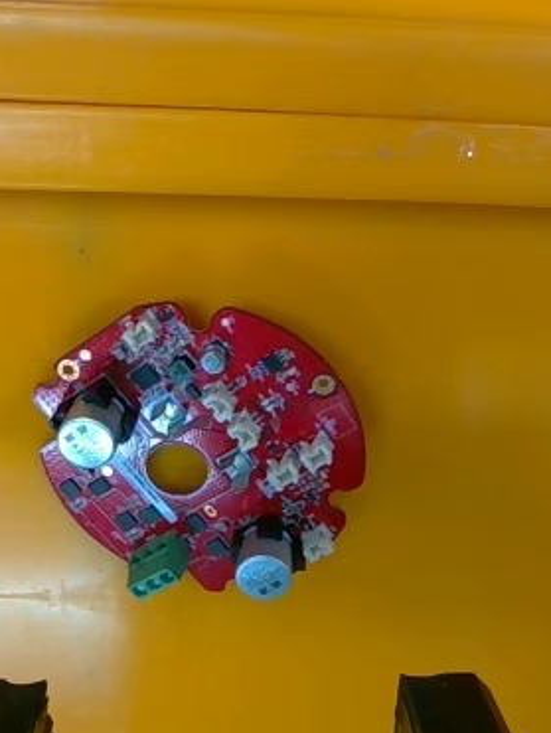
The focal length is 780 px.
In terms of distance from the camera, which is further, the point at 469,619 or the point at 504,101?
the point at 469,619

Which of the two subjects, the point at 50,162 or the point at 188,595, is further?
the point at 188,595

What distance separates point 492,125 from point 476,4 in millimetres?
70

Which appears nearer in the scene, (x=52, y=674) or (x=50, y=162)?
(x=50, y=162)

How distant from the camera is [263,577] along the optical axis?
21.8 cm

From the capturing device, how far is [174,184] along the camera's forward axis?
0.139 m

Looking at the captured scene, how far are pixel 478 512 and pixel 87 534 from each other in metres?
0.121

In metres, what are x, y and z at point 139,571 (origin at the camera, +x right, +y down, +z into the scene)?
(-0.040, 0.060, 0.226)

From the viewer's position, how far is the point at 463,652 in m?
0.267

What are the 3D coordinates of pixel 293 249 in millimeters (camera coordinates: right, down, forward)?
(5, -32, 210)

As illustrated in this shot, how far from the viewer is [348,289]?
0.215m

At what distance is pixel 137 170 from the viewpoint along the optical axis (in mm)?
137

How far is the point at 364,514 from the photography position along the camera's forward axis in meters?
0.243

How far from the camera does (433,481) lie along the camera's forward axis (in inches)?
9.48

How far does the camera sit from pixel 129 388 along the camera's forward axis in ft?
0.692

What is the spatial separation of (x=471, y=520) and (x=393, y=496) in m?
0.027

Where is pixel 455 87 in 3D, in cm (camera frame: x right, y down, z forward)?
(3.2, -5.0, 13.8)

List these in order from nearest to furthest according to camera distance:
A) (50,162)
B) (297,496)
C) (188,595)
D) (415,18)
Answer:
(50,162)
(415,18)
(297,496)
(188,595)

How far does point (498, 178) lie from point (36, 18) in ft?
0.285

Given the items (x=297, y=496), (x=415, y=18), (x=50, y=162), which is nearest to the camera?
(x=50, y=162)

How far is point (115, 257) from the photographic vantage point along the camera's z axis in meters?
0.206

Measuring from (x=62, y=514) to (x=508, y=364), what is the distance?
0.458 ft

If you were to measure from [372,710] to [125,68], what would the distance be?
0.229 metres
